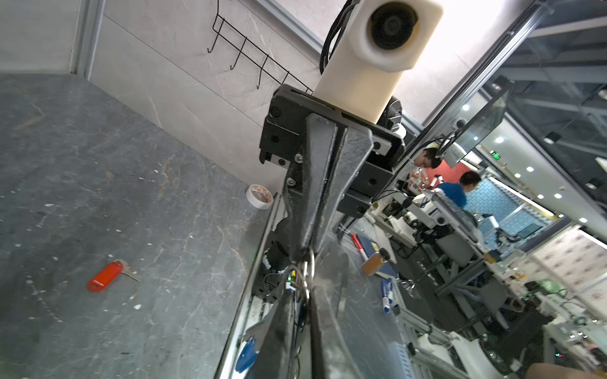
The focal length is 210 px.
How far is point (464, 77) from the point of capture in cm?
64.6

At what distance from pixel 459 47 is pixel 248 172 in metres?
0.770

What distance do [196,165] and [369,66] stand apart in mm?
657

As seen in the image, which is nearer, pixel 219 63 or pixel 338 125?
pixel 338 125

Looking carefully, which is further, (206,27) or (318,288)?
(206,27)

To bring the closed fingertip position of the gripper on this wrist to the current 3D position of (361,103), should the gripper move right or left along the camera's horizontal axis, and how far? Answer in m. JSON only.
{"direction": "right", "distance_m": 0.041}

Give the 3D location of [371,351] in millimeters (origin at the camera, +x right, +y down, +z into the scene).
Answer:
(173, 405, 535)

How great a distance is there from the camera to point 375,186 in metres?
0.165

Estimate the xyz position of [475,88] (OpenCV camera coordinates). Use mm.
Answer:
(510, -251, 629)

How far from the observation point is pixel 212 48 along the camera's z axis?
0.654 m

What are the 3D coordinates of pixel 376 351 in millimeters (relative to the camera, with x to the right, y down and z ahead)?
(188, 414, 545)

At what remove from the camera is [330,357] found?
0.202 ft

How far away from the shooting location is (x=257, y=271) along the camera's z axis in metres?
0.502

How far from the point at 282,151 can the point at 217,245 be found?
41.5 centimetres

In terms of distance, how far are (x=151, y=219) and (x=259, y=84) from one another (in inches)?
18.67

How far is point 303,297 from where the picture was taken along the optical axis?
0.286 ft

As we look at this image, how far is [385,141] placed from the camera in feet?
0.506

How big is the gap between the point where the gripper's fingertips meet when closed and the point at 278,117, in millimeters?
104

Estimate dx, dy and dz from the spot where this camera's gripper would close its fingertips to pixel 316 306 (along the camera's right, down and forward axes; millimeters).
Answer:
(6, -6, -14)

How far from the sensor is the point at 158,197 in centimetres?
49.6

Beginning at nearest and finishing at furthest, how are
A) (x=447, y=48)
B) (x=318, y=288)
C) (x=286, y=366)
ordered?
(x=286, y=366), (x=318, y=288), (x=447, y=48)

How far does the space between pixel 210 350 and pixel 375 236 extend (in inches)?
35.75

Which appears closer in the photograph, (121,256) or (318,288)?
(318,288)

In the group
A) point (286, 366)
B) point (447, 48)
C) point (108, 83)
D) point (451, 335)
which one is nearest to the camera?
point (286, 366)

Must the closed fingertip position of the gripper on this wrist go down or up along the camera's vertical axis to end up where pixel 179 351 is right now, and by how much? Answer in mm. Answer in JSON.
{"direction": "down", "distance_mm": 193}

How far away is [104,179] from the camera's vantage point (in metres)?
0.451

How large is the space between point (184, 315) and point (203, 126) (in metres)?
0.575
